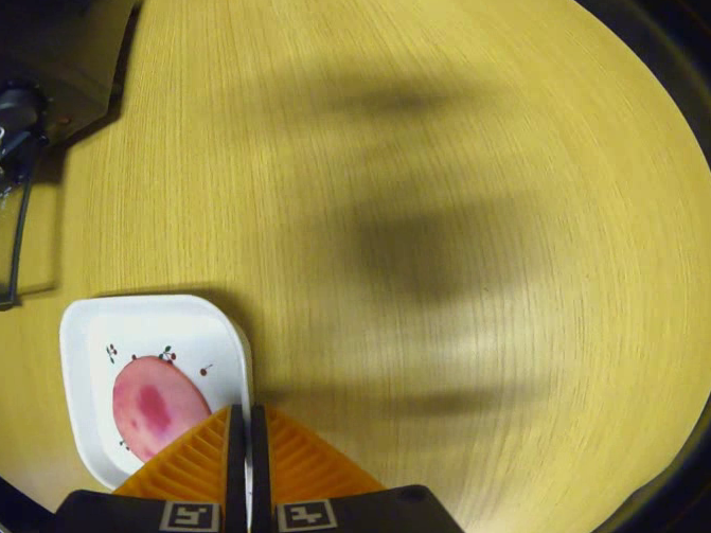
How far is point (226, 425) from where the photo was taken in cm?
11.1

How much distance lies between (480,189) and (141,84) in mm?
273

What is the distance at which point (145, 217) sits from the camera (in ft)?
0.607

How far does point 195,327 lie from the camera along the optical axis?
0.509ft

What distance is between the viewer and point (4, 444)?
0.179 m

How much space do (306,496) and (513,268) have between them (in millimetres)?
144

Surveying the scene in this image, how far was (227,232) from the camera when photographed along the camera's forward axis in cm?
17.9

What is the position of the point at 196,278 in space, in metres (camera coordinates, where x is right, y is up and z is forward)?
(-0.089, -0.008, 0.177)

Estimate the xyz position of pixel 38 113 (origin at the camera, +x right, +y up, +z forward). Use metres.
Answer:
(-0.205, 0.127, 0.133)

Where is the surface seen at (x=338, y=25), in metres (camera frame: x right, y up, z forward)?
(0.006, 0.198, 0.189)

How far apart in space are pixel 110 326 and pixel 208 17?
1.029 ft

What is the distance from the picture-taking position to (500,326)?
0.158m

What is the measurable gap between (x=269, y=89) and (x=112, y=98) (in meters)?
0.162

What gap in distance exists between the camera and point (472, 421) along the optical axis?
0.153 m

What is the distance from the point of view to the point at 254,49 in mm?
193

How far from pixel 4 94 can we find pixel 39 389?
282mm

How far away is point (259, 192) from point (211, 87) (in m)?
0.107

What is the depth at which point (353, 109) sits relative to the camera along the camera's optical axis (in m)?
0.180
